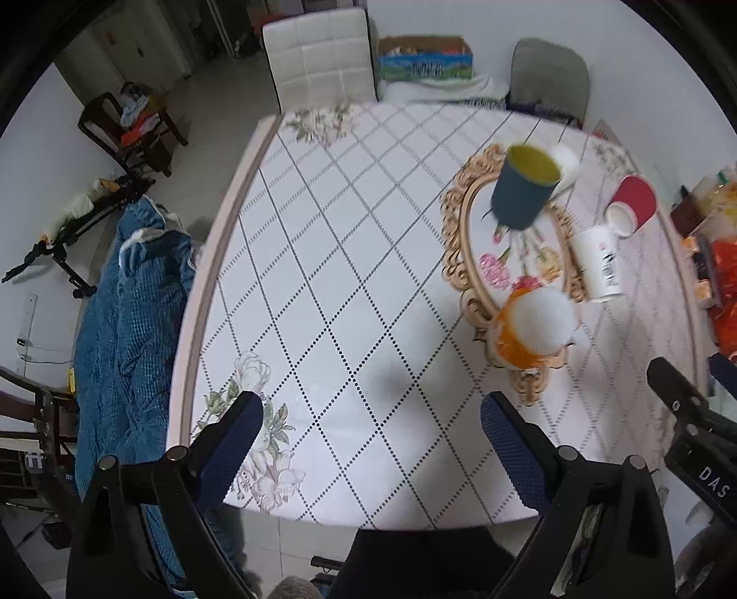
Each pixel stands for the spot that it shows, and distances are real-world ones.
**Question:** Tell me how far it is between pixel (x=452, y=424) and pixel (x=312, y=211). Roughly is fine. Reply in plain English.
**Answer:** Pixel (x=312, y=211) lies at a distance from pixel (x=452, y=424) of about 34 centimeters.

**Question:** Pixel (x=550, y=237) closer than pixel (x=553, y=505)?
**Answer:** no

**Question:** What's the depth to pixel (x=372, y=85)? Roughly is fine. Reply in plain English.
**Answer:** By my estimate, pixel (x=372, y=85) is 88 centimeters from the camera.

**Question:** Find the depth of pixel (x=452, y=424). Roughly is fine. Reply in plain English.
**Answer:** Pixel (x=452, y=424) has a depth from the camera of 28 centimeters.

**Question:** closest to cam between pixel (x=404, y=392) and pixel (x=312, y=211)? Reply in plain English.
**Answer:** Of pixel (x=312, y=211) and pixel (x=404, y=392), the one nearer the lens is pixel (x=404, y=392).

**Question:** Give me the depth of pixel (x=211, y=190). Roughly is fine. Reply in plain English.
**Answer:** The camera is separated from pixel (x=211, y=190) by 143 centimeters.

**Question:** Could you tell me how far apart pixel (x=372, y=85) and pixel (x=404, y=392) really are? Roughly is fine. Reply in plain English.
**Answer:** A straight line from pixel (x=372, y=85) to pixel (x=404, y=392) would be 117 centimeters long.

